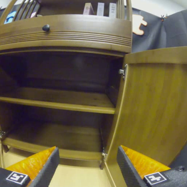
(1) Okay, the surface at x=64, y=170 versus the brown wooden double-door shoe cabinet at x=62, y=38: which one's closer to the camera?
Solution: the brown wooden double-door shoe cabinet at x=62, y=38
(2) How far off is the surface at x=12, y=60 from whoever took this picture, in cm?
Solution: 48.1 cm
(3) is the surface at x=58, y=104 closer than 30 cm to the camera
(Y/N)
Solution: N
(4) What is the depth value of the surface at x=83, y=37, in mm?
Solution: 326 mm
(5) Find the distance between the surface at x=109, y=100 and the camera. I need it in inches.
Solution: 20.3 in
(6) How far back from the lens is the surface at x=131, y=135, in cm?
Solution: 27.5 cm
